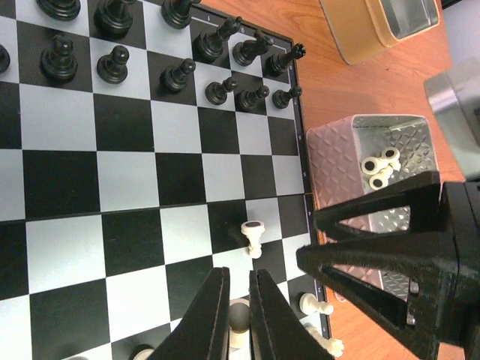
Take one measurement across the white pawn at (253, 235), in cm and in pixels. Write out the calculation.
True size ≈ 2.6 cm
Opposite edges: (253, 220), (253, 258)
Size in the image = 258 - 220 = 38 px
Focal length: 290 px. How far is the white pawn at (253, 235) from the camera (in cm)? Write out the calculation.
Depth = focal length × true size / size in the image = 290 × 2.6 / 38 = 19.8 cm
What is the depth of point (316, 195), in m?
0.278
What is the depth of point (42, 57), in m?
0.138
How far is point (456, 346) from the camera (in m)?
0.128
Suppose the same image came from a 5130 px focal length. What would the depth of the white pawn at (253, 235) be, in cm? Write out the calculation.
Depth = focal length × true size / size in the image = 5130 × 2.6 / 38 = 351.0 cm
